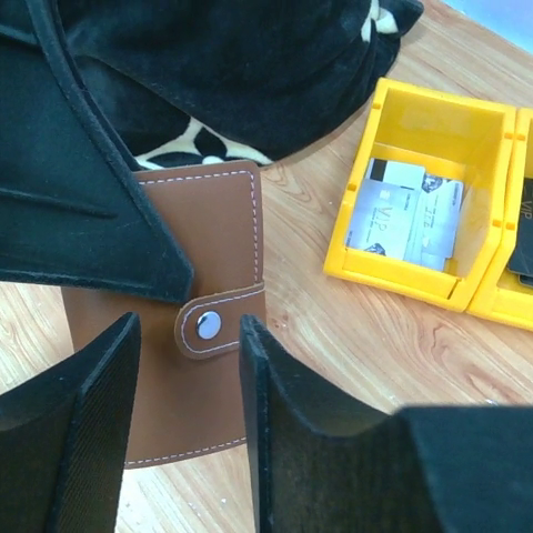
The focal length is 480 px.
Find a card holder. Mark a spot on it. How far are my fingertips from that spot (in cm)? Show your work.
Where the fingertips would meet: at (189, 326), depth ~ 14.9 cm
Card holder: at (204, 197), depth ~ 15.0 cm
Forward = object depth - fingertip depth = 15.0 - 14.9 = 0.1 cm
Right of the fingertips ~ 0.5 cm
Down from the fingertips ~ -4.0 cm
Total distance = sqrt(forward**2 + right**2 + down**2) = sqrt(0.1**2 + 0.5**2 + (-4.0)**2) = 4.0 cm
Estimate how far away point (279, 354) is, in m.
0.108
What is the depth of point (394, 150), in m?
0.481
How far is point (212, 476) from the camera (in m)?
0.376
